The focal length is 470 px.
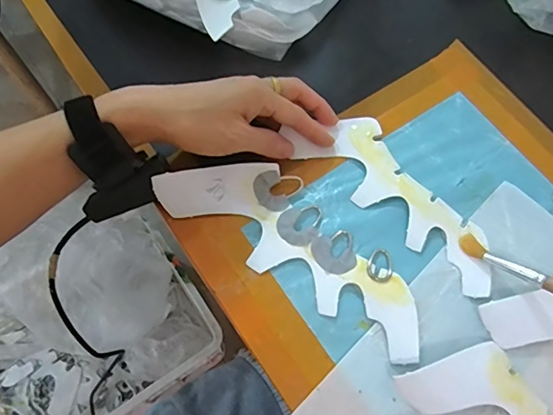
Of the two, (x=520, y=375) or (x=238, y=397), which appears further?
(x=238, y=397)

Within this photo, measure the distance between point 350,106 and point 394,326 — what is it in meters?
0.197

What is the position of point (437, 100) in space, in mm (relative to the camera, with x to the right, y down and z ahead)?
(149, -99, 437)

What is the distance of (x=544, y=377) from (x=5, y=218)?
1.279ft

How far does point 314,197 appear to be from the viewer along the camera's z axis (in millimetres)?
390

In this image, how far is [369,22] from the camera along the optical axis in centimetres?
47.7

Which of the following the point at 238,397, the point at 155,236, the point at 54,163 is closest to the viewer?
the point at 54,163

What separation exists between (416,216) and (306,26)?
20.1 cm

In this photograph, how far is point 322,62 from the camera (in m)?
0.456

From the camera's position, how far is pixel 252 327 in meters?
0.349

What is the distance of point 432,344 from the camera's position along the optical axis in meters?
0.347

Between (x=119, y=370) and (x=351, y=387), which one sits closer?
(x=351, y=387)

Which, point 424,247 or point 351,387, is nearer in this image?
point 351,387

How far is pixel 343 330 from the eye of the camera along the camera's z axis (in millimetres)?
350

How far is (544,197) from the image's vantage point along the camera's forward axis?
0.403 m

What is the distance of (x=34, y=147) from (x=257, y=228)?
167 mm

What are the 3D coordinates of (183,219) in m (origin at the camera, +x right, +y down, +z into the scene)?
(-0.074, 0.009, 0.375)

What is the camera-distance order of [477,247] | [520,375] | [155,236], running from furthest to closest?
1. [155,236]
2. [477,247]
3. [520,375]

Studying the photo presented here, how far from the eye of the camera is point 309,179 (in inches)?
15.60

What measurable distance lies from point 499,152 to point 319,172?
0.164 metres

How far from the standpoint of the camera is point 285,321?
1.155ft

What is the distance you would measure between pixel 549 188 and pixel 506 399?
0.185m

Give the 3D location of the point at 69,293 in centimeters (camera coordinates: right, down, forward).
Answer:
(-37.6, 15.7, 85.7)
